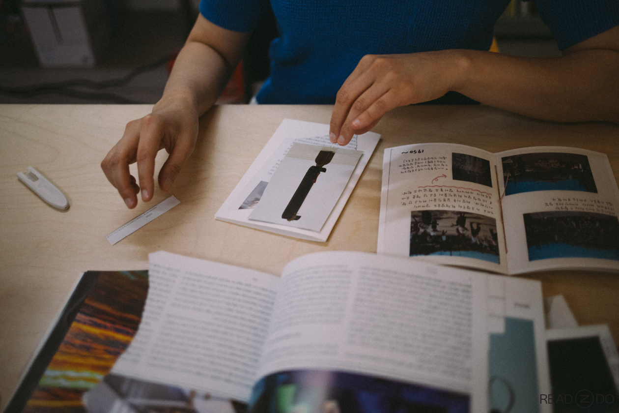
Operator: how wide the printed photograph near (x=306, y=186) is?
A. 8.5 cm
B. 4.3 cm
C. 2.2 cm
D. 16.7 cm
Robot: A.
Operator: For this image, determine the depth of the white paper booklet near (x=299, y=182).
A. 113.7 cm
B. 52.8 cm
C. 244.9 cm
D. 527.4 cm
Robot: B.
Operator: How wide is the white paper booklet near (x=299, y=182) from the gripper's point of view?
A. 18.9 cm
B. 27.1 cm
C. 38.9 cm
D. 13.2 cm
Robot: D.
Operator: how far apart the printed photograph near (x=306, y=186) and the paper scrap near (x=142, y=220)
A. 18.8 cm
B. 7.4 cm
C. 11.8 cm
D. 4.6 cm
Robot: A.
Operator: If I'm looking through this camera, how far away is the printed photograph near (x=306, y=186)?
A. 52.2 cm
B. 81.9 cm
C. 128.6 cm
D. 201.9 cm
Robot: A.
